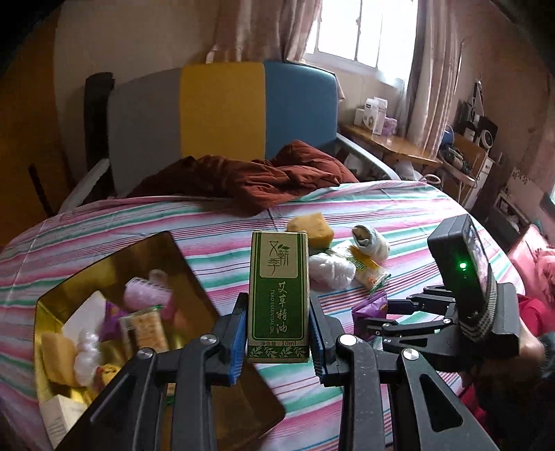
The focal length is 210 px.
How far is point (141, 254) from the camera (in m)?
0.272
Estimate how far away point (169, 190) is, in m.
0.470
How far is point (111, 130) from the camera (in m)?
0.655
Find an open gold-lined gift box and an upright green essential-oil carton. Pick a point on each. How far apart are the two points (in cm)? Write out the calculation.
Open gold-lined gift box: at (104, 264), depth ≈ 23.6 cm
Upright green essential-oil carton: at (279, 295), depth ≈ 10.2 cm
Difference in the image plane ≈ 25.2 cm
Depth difference = 23.6 - 10.2 = 13.4 cm
Straight-line distance = √(difference in the image plane² + depth difference²) = √(25.2² + 13.4²) = 28.5 cm
